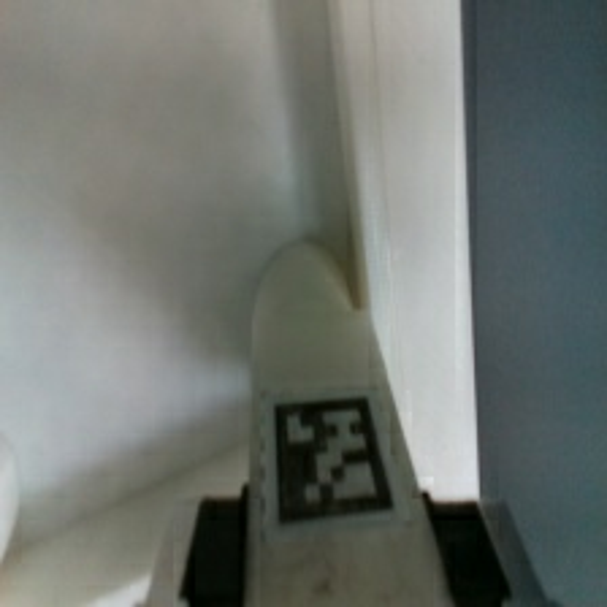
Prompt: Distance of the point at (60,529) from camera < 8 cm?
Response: No

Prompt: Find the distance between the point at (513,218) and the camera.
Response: 14.5 cm

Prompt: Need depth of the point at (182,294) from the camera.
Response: 13.6 cm

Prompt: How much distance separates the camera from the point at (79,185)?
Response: 12.6 cm

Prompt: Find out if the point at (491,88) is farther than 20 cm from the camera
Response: No

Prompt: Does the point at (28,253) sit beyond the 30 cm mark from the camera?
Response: No

